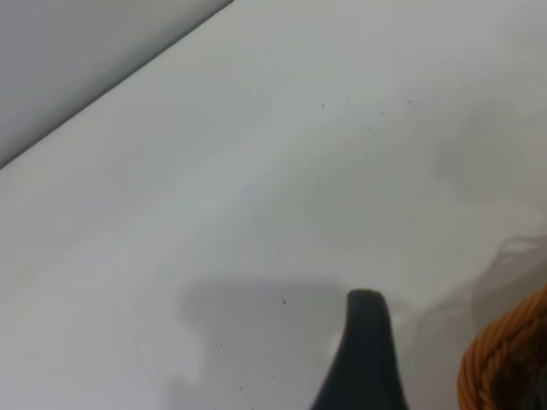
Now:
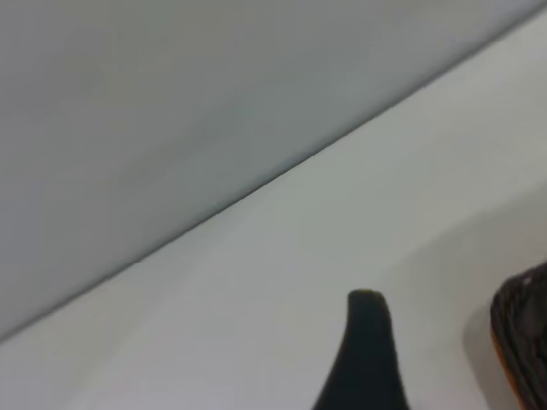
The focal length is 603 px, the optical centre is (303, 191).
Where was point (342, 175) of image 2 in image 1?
[181, 104]
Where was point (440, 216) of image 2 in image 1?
[344, 160]
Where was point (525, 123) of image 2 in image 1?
[455, 4]
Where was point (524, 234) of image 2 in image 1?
[469, 177]
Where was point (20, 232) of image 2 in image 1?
out of view
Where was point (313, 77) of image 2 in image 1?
out of view
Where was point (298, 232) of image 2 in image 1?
[116, 207]
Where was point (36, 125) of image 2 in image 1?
out of view
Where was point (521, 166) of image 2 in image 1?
[455, 71]
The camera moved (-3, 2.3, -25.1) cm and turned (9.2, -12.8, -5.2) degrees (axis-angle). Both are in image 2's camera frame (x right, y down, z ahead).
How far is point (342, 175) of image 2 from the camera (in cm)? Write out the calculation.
Match in image 1: (181, 104)
Lens distortion: small
Corrected for the turn = (181, 104) rotated by (-9.2, 12.8, 5.2) degrees = (322, 198)
Parallax in y = 198 - 175 = 23 px
Pixels from centre = 198 - 191 = 7 px
Depth = (focal length * move down - pixels from centre * move ahead) / parallax = (603 * 2.3 - 7 * (-25.1)) / 23 = (1386.9 - (-175.7)) / 23 = 1562.6 / 23 = 67.9 cm
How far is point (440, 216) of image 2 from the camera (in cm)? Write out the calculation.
Match in image 1: (344, 160)
Lens distortion: small
Corrected for the turn = (344, 160) rotated by (-9.2, 12.8, 5.2) degrees = (483, 269)
Parallax in y = 269 - 216 = 53 px
Pixels from centre = 269 - 191 = 78 px
Depth = (focal length * move down - pixels from centre * move ahead) / parallax = (603 * 2.3 - 78 * (-25.1)) / 53 = (1386.9 - (-1957.8)) / 53 = 3344.7 / 53 = 63.1 cm
